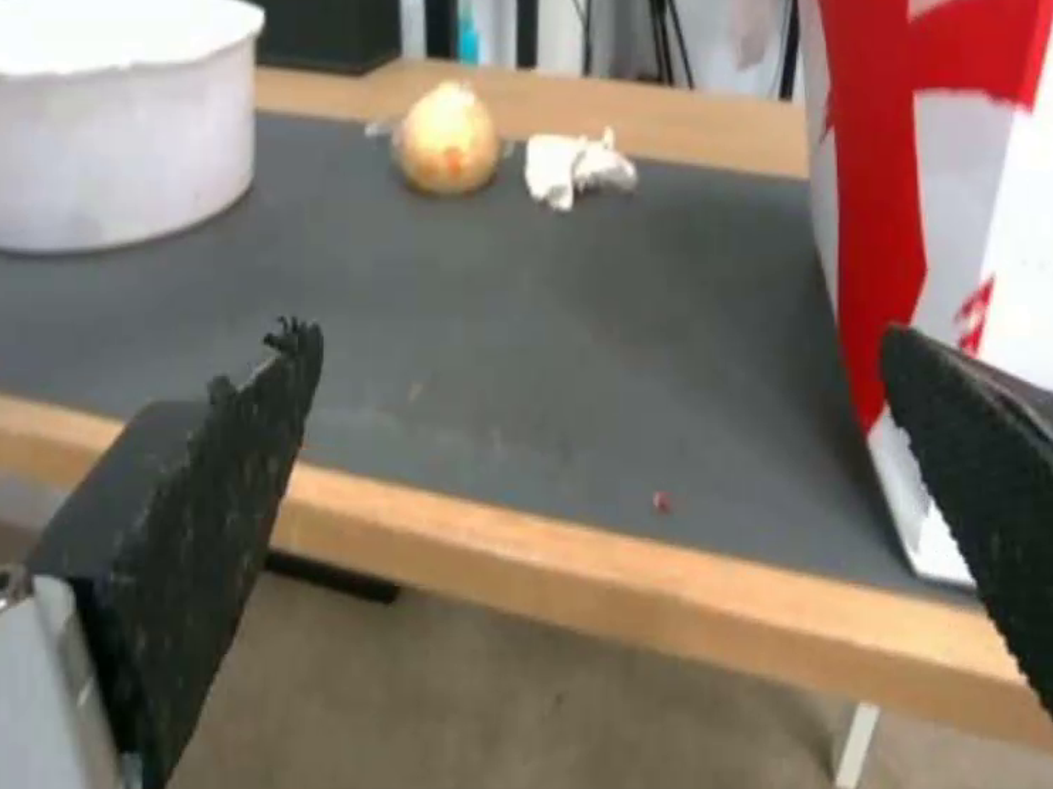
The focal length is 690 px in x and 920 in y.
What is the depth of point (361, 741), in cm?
102.4
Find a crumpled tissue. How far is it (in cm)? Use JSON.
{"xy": [575, 169], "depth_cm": 52.4}
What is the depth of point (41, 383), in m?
0.329
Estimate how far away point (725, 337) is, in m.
0.395
